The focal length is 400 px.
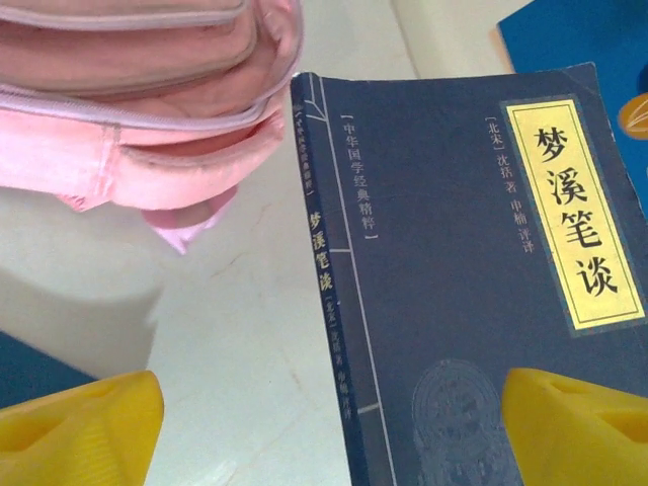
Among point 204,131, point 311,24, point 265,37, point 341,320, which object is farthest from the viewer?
point 311,24

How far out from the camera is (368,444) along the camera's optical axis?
119 mm

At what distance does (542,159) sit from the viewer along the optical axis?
157 mm

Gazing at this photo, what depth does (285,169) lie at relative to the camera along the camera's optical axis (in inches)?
14.92

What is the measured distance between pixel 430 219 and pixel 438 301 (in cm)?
2.9

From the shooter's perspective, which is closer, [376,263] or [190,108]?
[376,263]

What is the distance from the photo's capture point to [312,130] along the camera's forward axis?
0.460ft

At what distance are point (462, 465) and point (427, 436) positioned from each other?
0.54 inches

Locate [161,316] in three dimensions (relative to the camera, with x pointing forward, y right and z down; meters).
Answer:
(0.258, -0.106, 0.048)

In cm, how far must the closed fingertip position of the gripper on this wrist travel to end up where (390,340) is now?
4.0

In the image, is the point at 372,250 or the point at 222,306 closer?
the point at 372,250

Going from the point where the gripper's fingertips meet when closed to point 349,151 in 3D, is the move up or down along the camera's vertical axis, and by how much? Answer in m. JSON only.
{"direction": "up", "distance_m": 0.067}

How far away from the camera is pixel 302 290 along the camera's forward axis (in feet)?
1.155

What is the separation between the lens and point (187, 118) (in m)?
0.228

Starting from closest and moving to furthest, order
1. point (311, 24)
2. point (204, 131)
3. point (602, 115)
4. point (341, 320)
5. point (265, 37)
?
point (341, 320) → point (602, 115) → point (204, 131) → point (265, 37) → point (311, 24)

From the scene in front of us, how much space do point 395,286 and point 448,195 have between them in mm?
41

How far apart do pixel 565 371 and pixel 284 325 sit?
22.5 cm

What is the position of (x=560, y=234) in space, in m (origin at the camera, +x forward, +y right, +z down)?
(0.151, 0.090, -0.003)

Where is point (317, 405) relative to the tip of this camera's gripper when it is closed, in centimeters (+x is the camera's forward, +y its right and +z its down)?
(23.5, -0.7, 10.0)

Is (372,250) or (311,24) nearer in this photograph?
(372,250)

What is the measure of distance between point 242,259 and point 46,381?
15.0cm

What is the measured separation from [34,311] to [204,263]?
106mm

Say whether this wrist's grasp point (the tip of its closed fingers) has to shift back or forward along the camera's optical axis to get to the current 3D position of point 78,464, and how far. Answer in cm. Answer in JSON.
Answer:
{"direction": "back", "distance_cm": 2.8}

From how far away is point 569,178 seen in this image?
157 millimetres

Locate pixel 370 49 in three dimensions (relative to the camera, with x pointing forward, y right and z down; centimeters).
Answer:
(57.5, 6.6, -28.1)

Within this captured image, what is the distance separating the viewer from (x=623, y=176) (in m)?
0.159

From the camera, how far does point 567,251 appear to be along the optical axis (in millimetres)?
149
